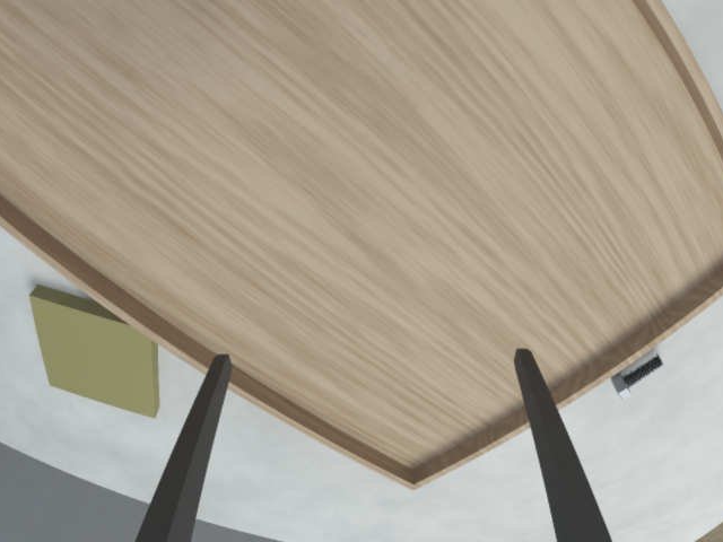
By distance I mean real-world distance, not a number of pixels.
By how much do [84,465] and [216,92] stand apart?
0.281 m

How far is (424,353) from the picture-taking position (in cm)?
20.7

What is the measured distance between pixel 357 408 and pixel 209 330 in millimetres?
80

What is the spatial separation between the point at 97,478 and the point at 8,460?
28.7 cm

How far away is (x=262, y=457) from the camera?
26.0 cm

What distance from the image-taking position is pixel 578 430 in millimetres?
244

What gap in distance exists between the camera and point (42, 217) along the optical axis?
171mm

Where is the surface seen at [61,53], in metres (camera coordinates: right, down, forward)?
(-0.104, -0.075, 0.135)

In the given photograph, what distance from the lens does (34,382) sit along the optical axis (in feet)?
0.774

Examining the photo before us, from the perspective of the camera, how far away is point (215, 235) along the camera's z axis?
17.5cm

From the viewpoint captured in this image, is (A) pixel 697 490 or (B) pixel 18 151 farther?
(A) pixel 697 490

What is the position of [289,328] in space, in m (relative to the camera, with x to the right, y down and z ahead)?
(-0.030, 0.024, 0.200)

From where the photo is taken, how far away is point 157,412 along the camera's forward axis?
9.52 inches

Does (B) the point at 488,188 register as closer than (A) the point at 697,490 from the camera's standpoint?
Yes

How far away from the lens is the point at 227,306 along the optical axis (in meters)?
0.194

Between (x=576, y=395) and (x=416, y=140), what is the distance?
141mm

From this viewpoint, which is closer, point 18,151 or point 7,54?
point 7,54
